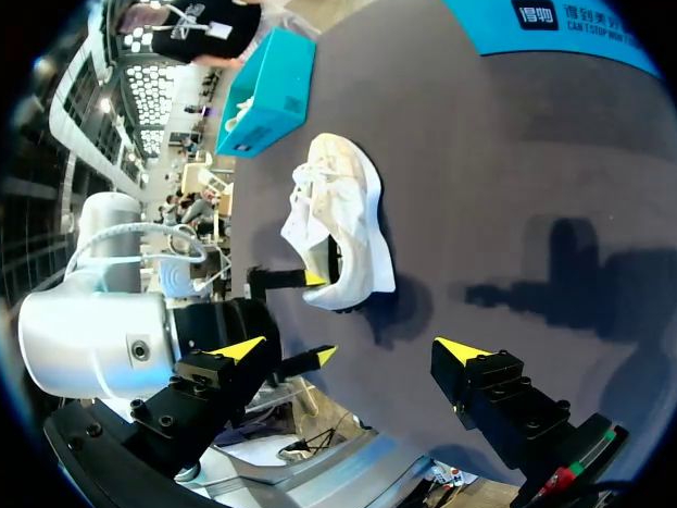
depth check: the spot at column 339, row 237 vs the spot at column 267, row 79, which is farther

the spot at column 267, row 79

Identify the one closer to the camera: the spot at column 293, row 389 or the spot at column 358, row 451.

the spot at column 358, row 451

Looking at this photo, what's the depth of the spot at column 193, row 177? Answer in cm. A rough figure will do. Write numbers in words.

two hundred twenty-five centimetres

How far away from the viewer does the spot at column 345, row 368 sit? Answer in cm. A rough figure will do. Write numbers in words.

forty-one centimetres

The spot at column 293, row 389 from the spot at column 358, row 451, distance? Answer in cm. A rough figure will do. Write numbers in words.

one hundred ninety-eight centimetres

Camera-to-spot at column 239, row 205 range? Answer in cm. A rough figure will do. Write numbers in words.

eighty-four centimetres

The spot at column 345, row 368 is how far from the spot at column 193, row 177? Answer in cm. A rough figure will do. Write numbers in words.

two hundred seventy-nine centimetres

